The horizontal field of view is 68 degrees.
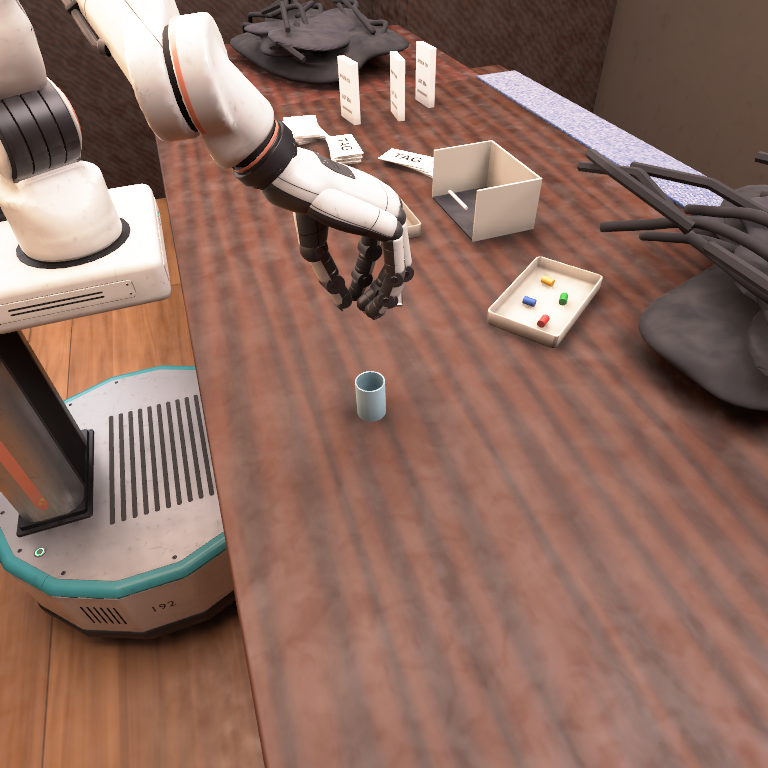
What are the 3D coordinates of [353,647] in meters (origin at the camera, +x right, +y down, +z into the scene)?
(-0.027, 0.236, 0.510)

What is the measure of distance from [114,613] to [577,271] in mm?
1052

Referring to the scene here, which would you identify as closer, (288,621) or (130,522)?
(288,621)

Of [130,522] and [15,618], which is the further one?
[15,618]

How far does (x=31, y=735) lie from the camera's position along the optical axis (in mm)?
1106

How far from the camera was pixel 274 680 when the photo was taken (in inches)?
19.35

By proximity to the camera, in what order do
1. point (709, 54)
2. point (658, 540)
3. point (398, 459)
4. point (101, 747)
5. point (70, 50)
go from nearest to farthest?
point (658, 540)
point (398, 459)
point (101, 747)
point (709, 54)
point (70, 50)

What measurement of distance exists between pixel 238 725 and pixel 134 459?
586mm

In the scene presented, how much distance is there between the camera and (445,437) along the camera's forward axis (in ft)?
2.245

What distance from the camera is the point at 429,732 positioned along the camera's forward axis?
1.510 ft

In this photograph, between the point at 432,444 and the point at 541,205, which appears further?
the point at 541,205

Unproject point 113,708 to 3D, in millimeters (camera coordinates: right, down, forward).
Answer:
(-541, 649, 1137)

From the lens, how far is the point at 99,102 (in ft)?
7.916

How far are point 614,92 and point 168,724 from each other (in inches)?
113.13

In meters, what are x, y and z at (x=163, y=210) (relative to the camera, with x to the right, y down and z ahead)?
(-1.034, -0.813, 2.666)

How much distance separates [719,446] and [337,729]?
51.9 cm

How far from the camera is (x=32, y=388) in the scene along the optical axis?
3.421 feet

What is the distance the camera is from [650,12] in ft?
7.497

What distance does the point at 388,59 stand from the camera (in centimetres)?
183.8

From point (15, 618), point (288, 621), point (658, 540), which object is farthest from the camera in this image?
point (15, 618)

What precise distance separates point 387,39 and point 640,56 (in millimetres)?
1354

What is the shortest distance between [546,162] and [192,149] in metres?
0.815

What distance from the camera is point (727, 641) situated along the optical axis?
50.6 centimetres
